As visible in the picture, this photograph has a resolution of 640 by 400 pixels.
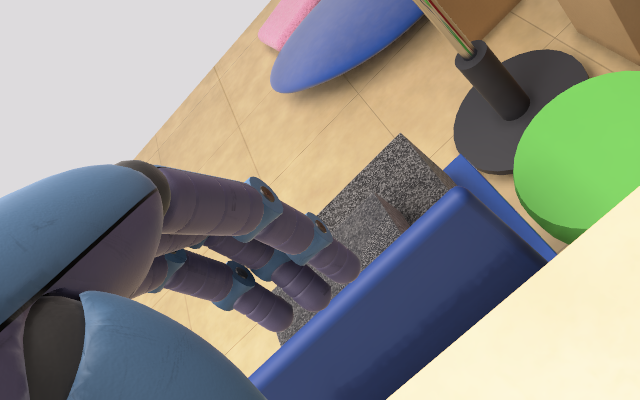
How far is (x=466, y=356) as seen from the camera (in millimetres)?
701

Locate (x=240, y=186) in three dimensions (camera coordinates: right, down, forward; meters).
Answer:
(-0.024, -0.004, 0.173)

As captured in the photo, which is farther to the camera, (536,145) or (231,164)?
(231,164)

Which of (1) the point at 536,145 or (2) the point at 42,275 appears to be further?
(1) the point at 536,145

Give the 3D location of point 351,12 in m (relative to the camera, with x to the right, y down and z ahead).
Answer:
(0.136, -0.807, 2.490)

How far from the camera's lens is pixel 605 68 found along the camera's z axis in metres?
1.684

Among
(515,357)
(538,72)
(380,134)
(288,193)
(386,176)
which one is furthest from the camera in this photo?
(288,193)

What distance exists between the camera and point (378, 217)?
3.096 ft

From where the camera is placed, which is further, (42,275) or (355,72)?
(355,72)

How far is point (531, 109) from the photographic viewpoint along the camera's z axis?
5.694ft

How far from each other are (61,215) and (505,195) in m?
1.726

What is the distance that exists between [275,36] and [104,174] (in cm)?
307.1

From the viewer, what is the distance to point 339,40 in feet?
7.982

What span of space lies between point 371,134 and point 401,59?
0.356 metres

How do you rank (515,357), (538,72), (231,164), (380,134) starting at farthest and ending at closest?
(231,164)
(380,134)
(538,72)
(515,357)

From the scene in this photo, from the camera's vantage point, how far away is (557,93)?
1.703 metres

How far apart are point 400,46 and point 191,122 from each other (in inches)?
62.01

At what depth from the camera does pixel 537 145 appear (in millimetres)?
1253

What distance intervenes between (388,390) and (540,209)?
552 mm

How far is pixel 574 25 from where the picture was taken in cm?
178.6

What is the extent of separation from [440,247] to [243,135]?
2398 millimetres

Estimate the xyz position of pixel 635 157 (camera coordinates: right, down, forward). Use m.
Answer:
(0.595, -0.080, 1.090)

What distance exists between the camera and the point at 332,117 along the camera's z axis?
2.517m
